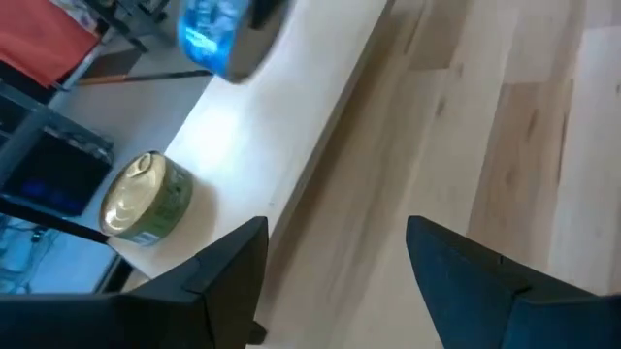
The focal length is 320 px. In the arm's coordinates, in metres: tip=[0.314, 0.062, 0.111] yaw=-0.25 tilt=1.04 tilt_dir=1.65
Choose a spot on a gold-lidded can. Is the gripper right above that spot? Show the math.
Gold-lidded can: pixel (147, 198)
Spot straight below the gripper: (423, 305)
Error right in the picture ≈ -0.196 m
Error up in the picture ≈ 0.091 m
Picture right, in the arm's axes = (cos(yaw), sin(yaw)) = (cos(-0.25), sin(-0.25)) = (0.969, -0.247)
Picture up, in the arm's axes = (-sin(yaw), cos(yaw)) = (0.247, 0.969)
Move = error right · picture right + error up · picture up = -0.196 · (0.969, -0.247) + 0.091 · (0.247, 0.969) = (-0.167, 0.137) m
Goal = tip + move = (0.314, 0.062) + (-0.167, 0.137) = (0.147, 0.199) m
Distance to move = √((-0.167)² + 0.137²) = 0.216 m
Lined up (within 0.02 m)? 0.216 ≥ 0.02, so no
